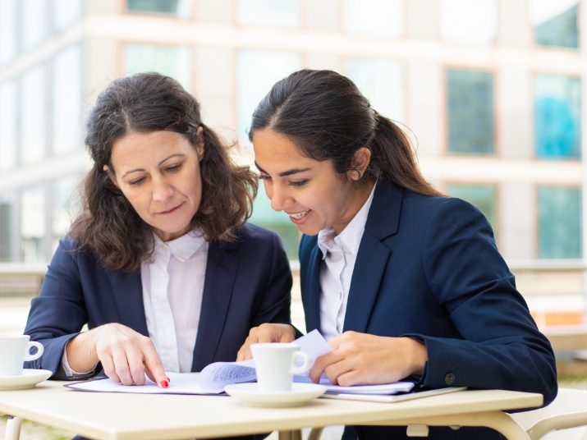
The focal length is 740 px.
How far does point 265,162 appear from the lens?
5.32ft

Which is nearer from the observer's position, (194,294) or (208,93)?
(194,294)

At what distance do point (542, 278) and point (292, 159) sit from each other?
5.72 metres

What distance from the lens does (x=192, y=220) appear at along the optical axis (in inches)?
78.1

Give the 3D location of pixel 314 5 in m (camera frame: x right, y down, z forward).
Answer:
(0.37, -3.76, 12.99)

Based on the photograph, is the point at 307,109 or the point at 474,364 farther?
the point at 307,109

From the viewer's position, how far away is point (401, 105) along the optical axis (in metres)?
13.4

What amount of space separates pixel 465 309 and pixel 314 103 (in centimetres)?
55

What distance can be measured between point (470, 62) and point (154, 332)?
43.7 ft

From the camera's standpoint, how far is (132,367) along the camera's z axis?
1.34 m

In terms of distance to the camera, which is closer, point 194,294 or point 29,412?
point 29,412

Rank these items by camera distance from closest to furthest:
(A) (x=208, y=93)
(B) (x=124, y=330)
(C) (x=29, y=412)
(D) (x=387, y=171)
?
(C) (x=29, y=412) → (B) (x=124, y=330) → (D) (x=387, y=171) → (A) (x=208, y=93)

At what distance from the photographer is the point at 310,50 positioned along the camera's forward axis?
12.9m

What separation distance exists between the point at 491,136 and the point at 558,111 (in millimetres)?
1640

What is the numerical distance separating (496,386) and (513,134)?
1385 cm

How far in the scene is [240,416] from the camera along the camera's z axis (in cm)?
97

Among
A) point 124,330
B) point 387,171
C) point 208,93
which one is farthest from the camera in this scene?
point 208,93

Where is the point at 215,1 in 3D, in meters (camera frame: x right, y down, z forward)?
(-1.31, -3.68, 12.41)

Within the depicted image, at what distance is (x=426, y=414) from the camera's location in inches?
41.1

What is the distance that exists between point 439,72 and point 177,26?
500 cm

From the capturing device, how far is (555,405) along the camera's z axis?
1606 mm

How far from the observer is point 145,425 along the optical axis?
2.97 ft

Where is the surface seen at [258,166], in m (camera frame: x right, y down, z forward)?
(-0.08, -0.12, 1.66)
